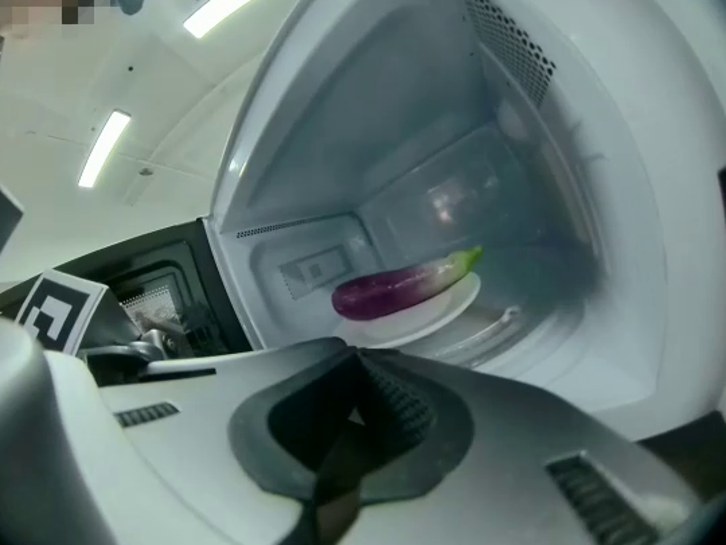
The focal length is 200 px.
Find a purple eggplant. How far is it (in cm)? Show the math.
Location: (371, 296)
Endpoints: (334, 306), (469, 270)
Span in the image = sqrt((469 - 334)^2 + (306 - 270)^2) = 140 px
Actual span: about 13.9 cm
Depth = focal length * actual span / span in the image = 200 * 13.9 / 140 = 19.9 cm
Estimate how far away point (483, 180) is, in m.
0.250
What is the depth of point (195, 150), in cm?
253.3
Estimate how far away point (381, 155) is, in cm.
23.5
